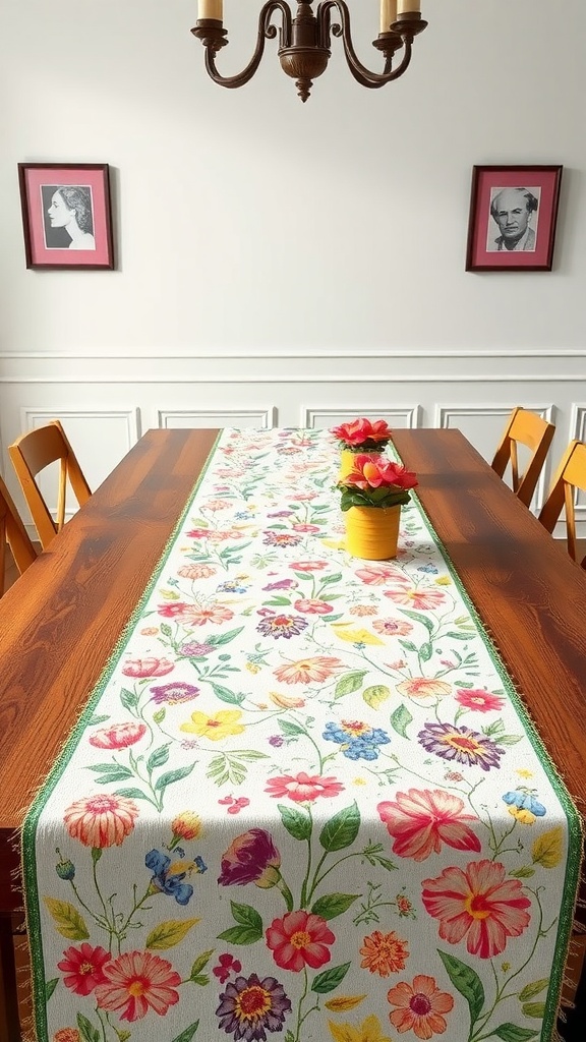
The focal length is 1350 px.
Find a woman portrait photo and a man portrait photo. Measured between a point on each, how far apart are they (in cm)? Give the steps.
Woman portrait photo: at (68, 217), depth ≈ 431.6 cm
Man portrait photo: at (513, 219), depth ≈ 435.8 cm
Gap across the image ≈ 143.1 cm
Depth gap = 435.8 − 431.6 = 4.2 cm
Straight-line distance = √(gap across the image² + depth gap²) = √(143.1² + 4.2²) = 143.2 cm
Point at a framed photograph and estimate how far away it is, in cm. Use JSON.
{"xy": [513, 218], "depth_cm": 435.6}
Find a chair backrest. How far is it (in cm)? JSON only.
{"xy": [37, 462], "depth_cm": 317.8}
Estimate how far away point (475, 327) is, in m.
4.458
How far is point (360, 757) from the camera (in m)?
2.281
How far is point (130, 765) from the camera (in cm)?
226.8
